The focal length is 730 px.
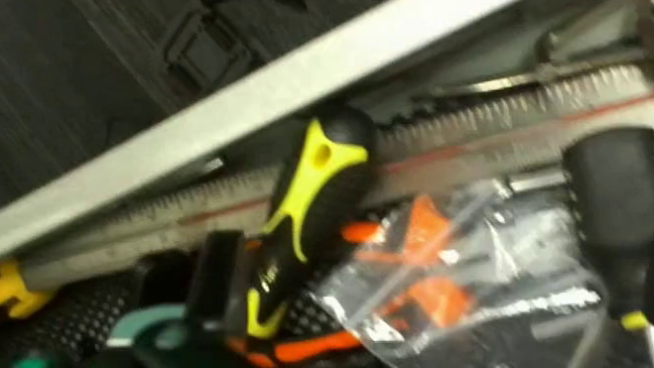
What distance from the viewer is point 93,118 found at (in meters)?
1.44

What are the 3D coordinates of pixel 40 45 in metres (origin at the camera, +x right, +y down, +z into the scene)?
(-0.578, -0.278, 1.506)

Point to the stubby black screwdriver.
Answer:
(615, 194)

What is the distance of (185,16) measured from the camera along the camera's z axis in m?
1.35

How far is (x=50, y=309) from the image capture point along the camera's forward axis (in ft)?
1.23

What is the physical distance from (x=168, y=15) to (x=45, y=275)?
1086 millimetres

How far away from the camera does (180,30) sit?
1.36m

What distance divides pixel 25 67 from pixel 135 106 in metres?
0.30

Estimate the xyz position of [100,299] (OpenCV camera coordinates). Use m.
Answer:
(-0.111, 0.057, 0.358)

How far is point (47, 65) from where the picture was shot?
1.50 m

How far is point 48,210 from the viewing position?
307mm

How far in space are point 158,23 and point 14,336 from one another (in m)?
1.07

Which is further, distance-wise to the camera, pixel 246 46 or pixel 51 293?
pixel 246 46

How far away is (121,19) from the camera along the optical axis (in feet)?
4.65

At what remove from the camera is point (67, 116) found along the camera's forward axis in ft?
4.81
